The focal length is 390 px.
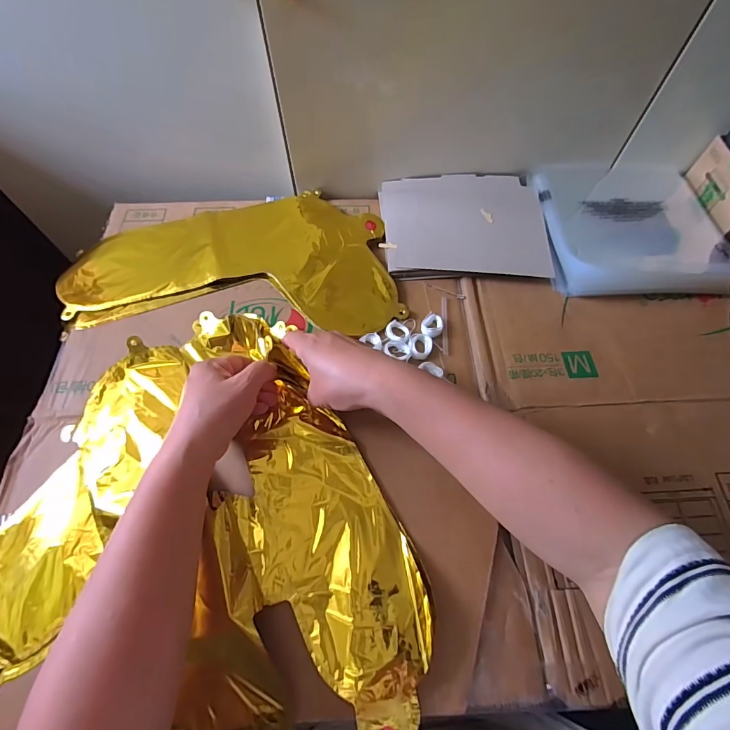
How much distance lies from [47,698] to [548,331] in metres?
0.514

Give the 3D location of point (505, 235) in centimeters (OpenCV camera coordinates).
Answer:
(18.5, -17.1, 51.8)

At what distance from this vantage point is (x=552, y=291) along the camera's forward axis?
49.4 cm

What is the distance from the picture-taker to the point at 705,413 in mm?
420

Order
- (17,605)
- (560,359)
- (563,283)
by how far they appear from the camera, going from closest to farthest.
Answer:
1. (17,605)
2. (560,359)
3. (563,283)

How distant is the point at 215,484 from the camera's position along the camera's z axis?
37.4 centimetres

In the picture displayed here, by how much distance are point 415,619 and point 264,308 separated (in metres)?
0.358

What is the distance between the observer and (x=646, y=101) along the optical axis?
50.2 cm

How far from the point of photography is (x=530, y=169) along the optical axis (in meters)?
0.573

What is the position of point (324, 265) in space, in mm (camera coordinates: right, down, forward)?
(-52, -127, 501)

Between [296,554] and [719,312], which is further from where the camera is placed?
[719,312]

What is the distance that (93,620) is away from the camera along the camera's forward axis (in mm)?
243

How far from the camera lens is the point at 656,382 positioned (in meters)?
0.438

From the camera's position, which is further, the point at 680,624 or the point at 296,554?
the point at 296,554

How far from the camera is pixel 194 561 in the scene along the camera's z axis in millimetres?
302

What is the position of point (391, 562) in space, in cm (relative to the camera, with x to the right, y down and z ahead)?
(2.3, 17.2, 34.5)

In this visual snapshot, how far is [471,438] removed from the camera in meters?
0.277

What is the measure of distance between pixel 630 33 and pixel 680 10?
0.045m

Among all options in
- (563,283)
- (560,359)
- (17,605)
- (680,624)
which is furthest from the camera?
(563,283)

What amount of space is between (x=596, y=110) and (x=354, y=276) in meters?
0.381

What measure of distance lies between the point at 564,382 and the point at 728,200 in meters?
0.368

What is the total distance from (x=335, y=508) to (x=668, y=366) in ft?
1.327

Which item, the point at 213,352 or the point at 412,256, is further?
the point at 412,256
